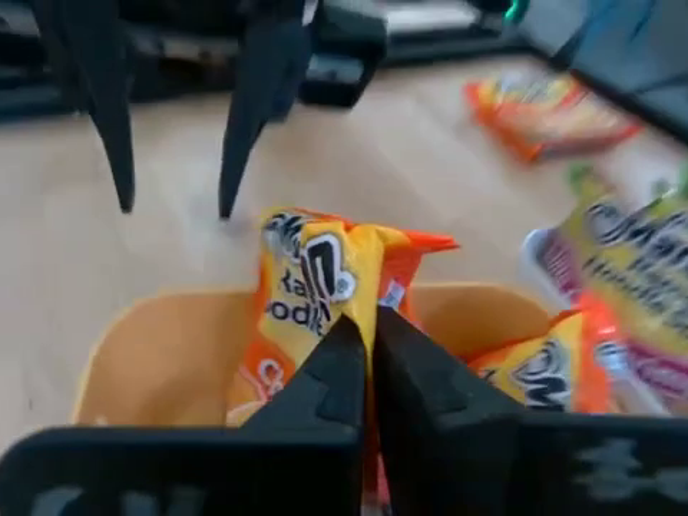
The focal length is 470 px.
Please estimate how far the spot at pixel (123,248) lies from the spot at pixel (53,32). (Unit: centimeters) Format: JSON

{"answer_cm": 16.5}

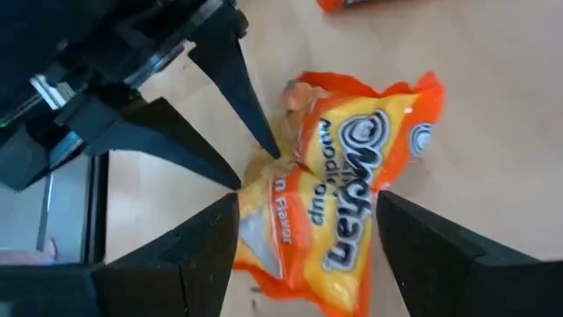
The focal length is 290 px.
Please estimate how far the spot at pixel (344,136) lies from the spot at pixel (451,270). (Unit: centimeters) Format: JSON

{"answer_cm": 8.0}

